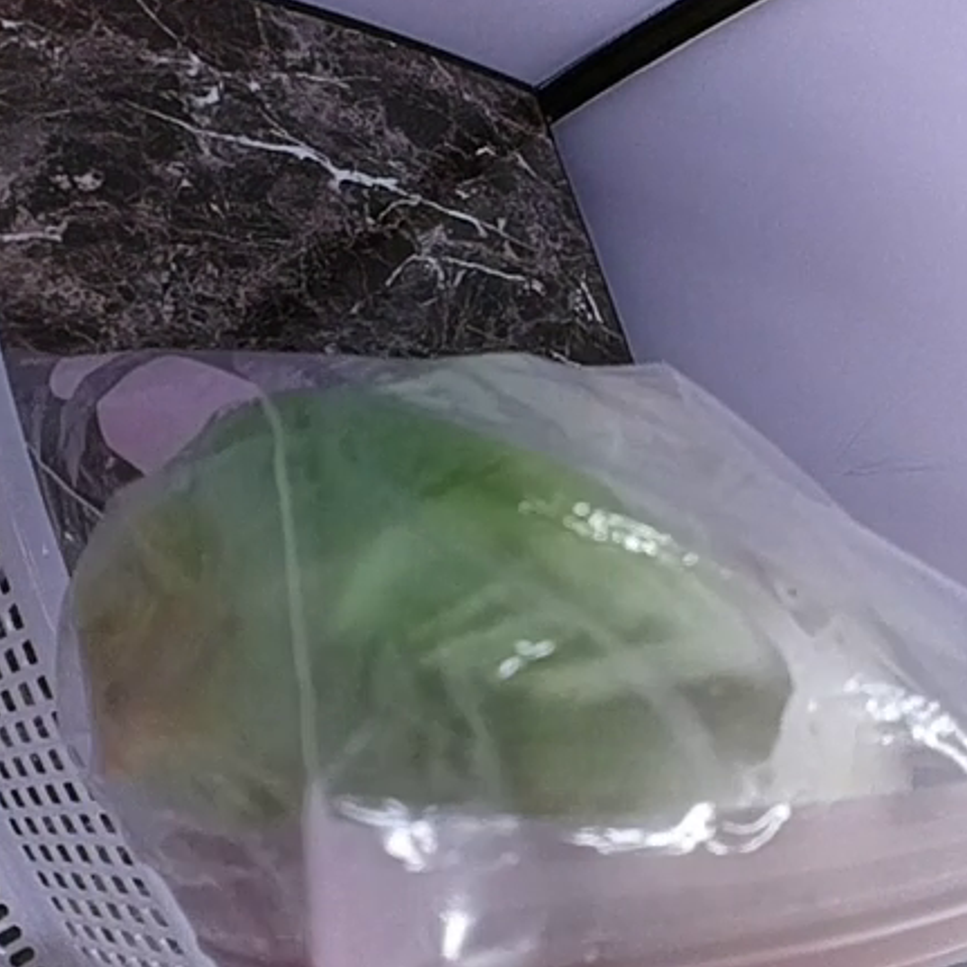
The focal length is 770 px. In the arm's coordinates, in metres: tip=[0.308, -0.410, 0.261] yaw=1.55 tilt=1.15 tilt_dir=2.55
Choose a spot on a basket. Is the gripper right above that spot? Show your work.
Basket: pixel (5, 907)
Spot straight below the gripper: (70, 822)
Gap right in the picture ≈ -0.024 m
Gap up in the picture ≈ -0.037 m
Picture right, in the arm's axes = (cos(yaw), sin(yaw)) = (cos(1.55), sin(1.55)) = (0.021, 1.000)
Picture up, in the arm's axes = (-sin(yaw), cos(yaw)) = (-1.000, 0.021)
Move = gap right · picture right + gap up · picture up = -0.024 · (0.021, 1.000) + (-0.037) · (-1.000, 0.021) = (0.036, -0.025) m
New position = tip + move = (0.308, -0.410) + (0.036, -0.025) = (0.344, -0.435) m
Distance to move = √(0.036² + (-0.025)²) = 0.044 m
Lined up (within 0.02 m)? 0.044 ≥ 0.02, so no
